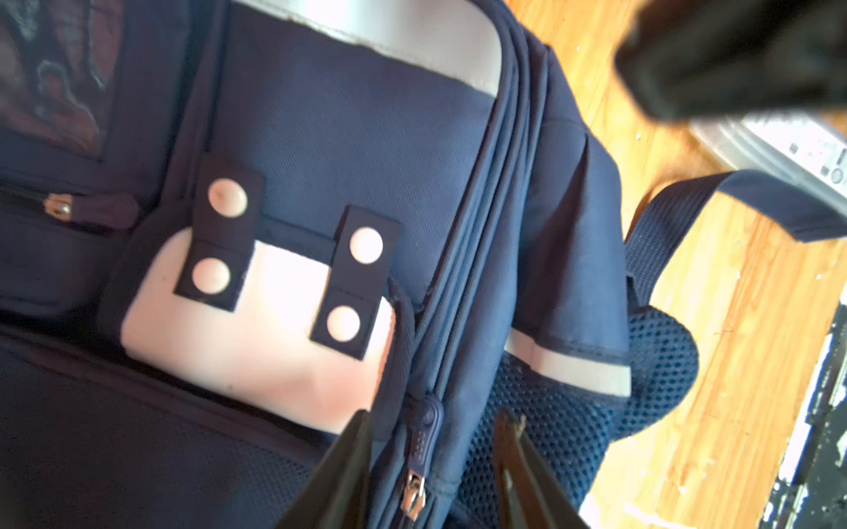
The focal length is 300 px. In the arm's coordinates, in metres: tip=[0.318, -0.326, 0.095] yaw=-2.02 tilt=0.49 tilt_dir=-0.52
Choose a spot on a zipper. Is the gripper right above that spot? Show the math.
Zipper: pixel (110, 212)
Where the gripper would land: (424, 387)
Error right in the picture ≈ -0.126 m
Error up in the picture ≈ 0.067 m
Picture right, in the arm's axes = (cos(yaw), sin(yaw)) = (cos(-2.02), sin(-2.02)) = (-0.434, -0.901)
Picture up, in the arm's axes = (-sin(yaw), cos(yaw)) = (0.901, -0.434)
Move = error right × picture right + error up × picture up = -0.126 × (-0.434, -0.901) + 0.067 × (0.901, -0.434) = (0.115, 0.084) m
New position = tip + move = (0.318, -0.326) + (0.115, 0.084) = (0.433, -0.242) m
Length of the move = √(0.115² + 0.084²) = 0.142 m
Lined up (within 0.02 m)? 0.142 ≥ 0.02, so no
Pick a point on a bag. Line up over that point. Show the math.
Bag: pixel (366, 171)
Where the gripper would land: (424, 387)
Error right in the picture ≈ -0.024 m
Error up in the picture ≈ 0.084 m
Picture right, in the arm's axes = (cos(yaw), sin(yaw)) = (cos(-2.02), sin(-2.02)) = (-0.434, -0.901)
Picture up, in the arm's axes = (-sin(yaw), cos(yaw)) = (0.901, -0.434)
Move = error right × picture right + error up × picture up = -0.024 × (-0.434, -0.901) + 0.084 × (0.901, -0.434) = (0.086, -0.015) m
New position = tip + move = (0.318, -0.326) + (0.086, -0.015) = (0.404, -0.341) m
Length of the move = √(0.086² + (-0.015)²) = 0.087 m
Lined up already (within 0.02 m)? 0.087 ≥ 0.02, so no
